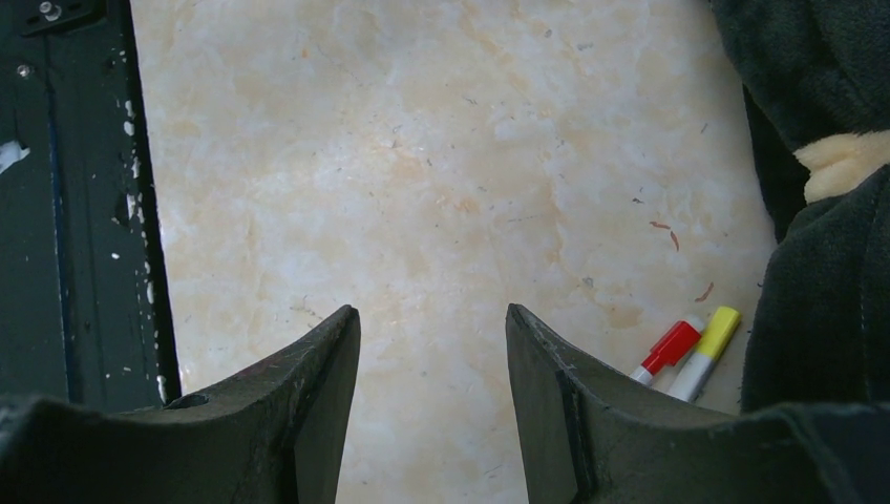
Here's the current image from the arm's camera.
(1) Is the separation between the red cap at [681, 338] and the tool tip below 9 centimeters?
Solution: No
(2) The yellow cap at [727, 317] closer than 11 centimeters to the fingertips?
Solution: No
